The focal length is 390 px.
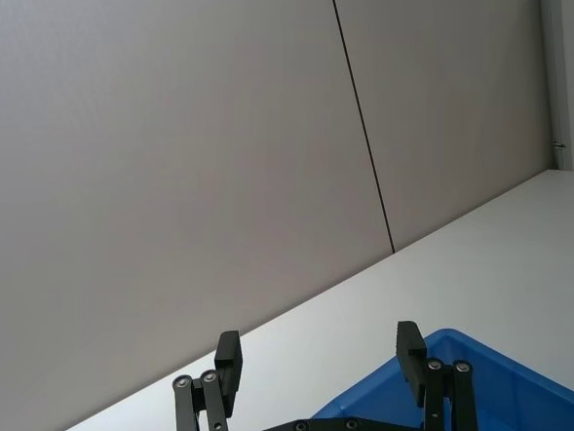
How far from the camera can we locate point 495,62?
671 mm

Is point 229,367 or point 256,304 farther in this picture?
point 256,304

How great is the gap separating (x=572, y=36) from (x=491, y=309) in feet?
1.741

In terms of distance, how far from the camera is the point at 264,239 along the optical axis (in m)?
0.553

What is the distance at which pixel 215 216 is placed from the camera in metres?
0.516

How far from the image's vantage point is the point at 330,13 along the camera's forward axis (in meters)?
0.538

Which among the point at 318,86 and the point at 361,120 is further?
the point at 361,120

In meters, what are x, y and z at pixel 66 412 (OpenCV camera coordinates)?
(-0.266, 0.238, 0.471)

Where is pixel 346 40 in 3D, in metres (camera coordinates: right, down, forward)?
(0.087, -0.256, 0.554)

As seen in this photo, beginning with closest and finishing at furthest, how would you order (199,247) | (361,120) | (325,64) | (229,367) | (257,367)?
(229,367) < (257,367) < (199,247) < (325,64) < (361,120)

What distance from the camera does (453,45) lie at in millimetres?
628

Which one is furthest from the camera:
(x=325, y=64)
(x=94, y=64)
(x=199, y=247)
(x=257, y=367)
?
(x=325, y=64)

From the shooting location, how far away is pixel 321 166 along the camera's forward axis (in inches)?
22.54

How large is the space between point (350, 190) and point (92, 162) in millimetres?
361

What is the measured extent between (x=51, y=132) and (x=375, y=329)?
441 mm

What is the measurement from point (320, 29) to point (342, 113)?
0.398 ft

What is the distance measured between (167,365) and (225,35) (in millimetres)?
437

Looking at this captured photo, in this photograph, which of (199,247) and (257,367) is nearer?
(257,367)

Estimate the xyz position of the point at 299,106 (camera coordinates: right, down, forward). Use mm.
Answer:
(18, -154, 543)

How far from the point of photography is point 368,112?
0.591 m

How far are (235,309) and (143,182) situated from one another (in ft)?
0.706

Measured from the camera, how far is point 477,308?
464 millimetres

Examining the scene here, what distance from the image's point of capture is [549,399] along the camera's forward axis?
0.857 feet
